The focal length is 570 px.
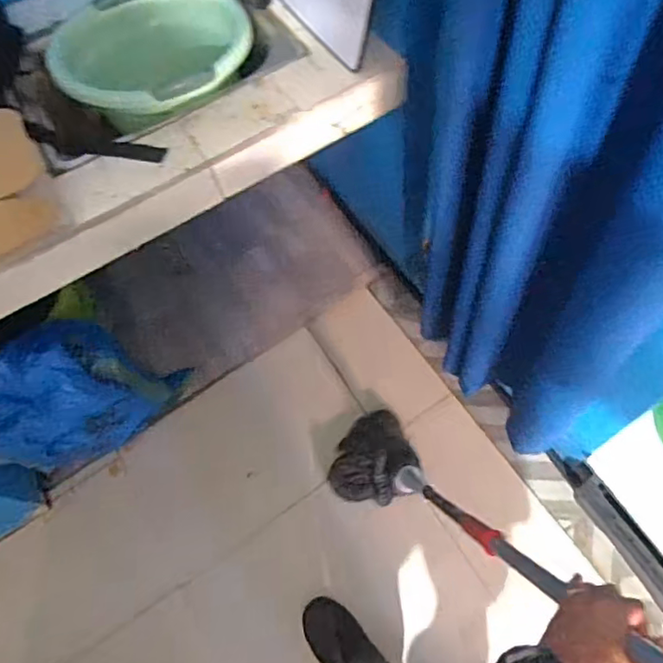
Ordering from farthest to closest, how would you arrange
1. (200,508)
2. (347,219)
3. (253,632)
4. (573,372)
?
(347,219) > (200,508) > (253,632) > (573,372)

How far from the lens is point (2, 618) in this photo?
144.1 centimetres

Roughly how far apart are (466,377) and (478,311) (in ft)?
0.99

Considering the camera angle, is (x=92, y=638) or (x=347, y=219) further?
(x=347, y=219)

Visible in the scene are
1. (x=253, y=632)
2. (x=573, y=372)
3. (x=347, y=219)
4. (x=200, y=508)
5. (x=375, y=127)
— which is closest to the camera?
(x=573, y=372)

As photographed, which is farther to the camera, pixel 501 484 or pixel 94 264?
pixel 501 484

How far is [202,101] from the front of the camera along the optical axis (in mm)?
937

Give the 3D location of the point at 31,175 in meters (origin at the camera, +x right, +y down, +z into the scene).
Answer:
(-0.463, -0.246, 0.915)

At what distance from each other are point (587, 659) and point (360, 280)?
4.219 ft

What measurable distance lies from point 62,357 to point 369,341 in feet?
2.51

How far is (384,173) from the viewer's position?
1369 mm

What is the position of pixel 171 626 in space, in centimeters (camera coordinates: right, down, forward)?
(-36.6, 68.3, 146.7)

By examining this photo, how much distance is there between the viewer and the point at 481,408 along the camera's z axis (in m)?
1.51

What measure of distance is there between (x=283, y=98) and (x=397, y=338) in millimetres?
823

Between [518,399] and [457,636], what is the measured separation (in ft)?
1.84

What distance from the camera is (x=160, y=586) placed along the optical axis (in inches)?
58.95

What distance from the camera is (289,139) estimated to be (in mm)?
961

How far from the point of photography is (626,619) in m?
0.52

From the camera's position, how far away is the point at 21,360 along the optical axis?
1288 millimetres

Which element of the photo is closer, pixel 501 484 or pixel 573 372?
pixel 573 372

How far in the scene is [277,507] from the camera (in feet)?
5.04

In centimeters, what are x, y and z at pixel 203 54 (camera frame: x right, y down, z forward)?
(-24.4, -53.3, 107.2)

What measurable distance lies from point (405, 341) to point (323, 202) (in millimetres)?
526
